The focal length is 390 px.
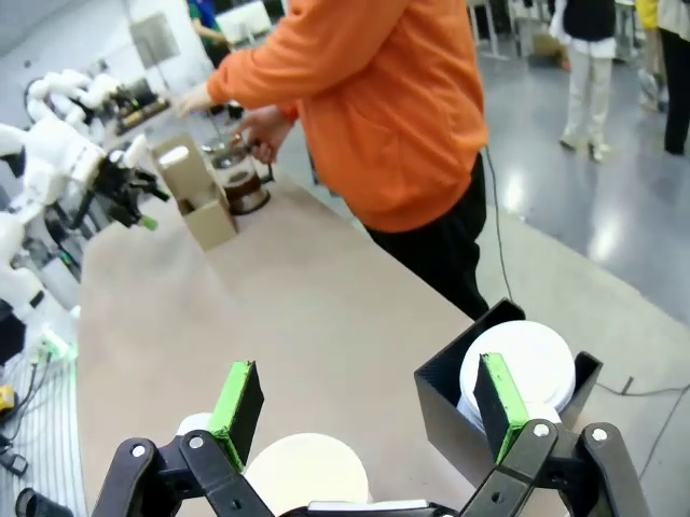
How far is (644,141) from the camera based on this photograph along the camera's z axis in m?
2.230

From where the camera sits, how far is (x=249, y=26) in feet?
14.006

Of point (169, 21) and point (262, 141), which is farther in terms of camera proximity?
point (169, 21)

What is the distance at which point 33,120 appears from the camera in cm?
160.8

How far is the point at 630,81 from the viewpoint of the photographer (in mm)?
3046

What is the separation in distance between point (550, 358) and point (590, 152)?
267.0 cm

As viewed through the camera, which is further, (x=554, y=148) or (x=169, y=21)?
(x=169, y=21)

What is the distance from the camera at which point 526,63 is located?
3.896 m

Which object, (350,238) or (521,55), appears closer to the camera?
(350,238)

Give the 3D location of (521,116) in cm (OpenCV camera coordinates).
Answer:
(145.8, -125.1, 285.5)

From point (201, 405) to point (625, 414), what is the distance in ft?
4.350

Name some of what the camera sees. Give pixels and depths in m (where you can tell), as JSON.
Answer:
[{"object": "white cup", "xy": [307, 472], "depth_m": 0.241}, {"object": "black box", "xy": [437, 420]}]

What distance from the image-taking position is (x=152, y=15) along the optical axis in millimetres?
4751

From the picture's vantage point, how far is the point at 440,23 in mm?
490

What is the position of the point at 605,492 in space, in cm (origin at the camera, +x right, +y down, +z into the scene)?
(5.9, 5.1, 6.4)

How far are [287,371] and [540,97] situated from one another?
3.627m

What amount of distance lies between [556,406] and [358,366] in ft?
0.913

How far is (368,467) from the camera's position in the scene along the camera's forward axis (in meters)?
0.382
